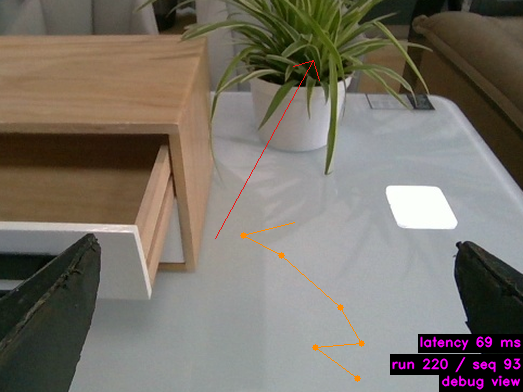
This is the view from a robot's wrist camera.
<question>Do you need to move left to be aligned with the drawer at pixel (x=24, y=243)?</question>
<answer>yep</answer>
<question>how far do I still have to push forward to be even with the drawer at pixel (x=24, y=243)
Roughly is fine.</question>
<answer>169 millimetres</answer>
